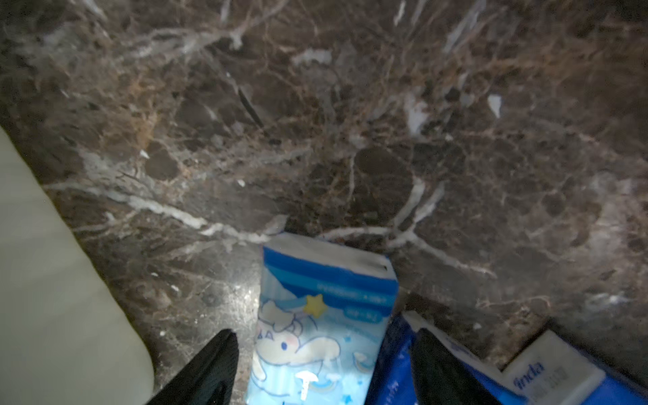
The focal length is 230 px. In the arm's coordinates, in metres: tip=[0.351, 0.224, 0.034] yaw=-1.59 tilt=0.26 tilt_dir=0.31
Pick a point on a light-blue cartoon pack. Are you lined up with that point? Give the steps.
Light-blue cartoon pack: pixel (322, 315)
Where the gripper would land: (322, 338)
Offset right in the image ≈ 0.001 m
Offset up in the image ≈ 0.013 m
Image right, in the arm's axes = (cos(yaw), sin(yaw)) = (cos(-1.59), sin(-1.59)) = (-0.019, -1.000)
Image up, in the arm's axes = (-sin(yaw), cos(yaw)) = (1.000, -0.019)
Move = offset right · image right + offset up · image up = 0.001 · (-0.019, -1.000) + 0.013 · (1.000, -0.019) = (0.013, -0.001) m
Target = tip + move = (0.351, 0.224) + (0.013, -0.001) = (0.364, 0.223) m
Distance to move = √(0.013² + (-0.001)²) = 0.013 m
Lined up (within 0.02 m)? 0.013 < 0.02, so yes
